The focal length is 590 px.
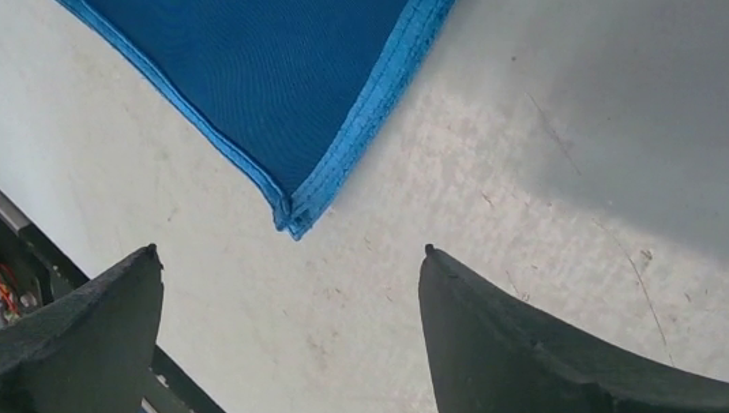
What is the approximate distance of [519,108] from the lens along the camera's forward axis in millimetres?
154

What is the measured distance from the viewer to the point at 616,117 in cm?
14.2

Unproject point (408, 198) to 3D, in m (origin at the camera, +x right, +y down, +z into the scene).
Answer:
(0.013, -0.003, 0.188)

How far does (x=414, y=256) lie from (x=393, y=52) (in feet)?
0.225

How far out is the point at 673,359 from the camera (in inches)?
6.25

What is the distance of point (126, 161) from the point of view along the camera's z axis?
0.285 m

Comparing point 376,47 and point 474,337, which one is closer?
point 474,337

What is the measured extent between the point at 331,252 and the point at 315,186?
31 millimetres

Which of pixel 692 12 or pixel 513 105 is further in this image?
pixel 513 105

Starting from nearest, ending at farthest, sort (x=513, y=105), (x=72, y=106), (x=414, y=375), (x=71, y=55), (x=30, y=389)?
1. (x=30, y=389)
2. (x=513, y=105)
3. (x=414, y=375)
4. (x=71, y=55)
5. (x=72, y=106)

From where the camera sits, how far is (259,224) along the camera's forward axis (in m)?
0.239

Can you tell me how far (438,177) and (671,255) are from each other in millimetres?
62

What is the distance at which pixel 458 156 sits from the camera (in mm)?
171

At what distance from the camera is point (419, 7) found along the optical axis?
0.153 metres

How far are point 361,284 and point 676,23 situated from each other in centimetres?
13.0

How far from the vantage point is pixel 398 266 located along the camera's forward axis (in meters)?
0.202

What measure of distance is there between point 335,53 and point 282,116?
0.113 feet

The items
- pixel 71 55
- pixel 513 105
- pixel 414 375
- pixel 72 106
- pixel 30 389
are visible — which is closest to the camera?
pixel 30 389

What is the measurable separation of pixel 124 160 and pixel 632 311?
23.4cm

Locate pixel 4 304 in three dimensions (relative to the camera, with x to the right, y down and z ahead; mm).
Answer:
(-325, 89, 497)

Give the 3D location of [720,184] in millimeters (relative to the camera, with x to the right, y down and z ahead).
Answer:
(76, -5, 136)

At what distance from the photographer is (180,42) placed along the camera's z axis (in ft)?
0.712

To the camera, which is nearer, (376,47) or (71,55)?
(376,47)
